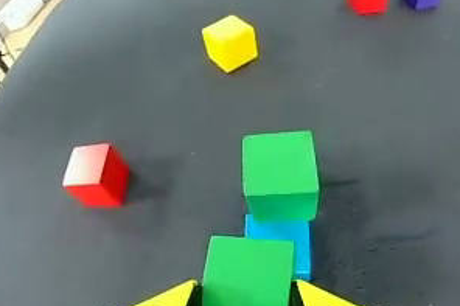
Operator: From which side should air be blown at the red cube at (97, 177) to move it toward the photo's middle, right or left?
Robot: left
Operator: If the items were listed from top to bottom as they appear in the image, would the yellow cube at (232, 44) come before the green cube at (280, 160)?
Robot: yes
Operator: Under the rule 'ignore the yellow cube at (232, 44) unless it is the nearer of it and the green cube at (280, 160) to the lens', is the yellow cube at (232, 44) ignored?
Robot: yes
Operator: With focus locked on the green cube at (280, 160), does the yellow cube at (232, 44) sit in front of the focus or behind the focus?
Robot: behind the focus
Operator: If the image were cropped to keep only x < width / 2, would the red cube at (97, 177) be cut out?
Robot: no
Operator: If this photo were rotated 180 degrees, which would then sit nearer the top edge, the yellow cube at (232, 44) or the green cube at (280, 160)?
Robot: the green cube
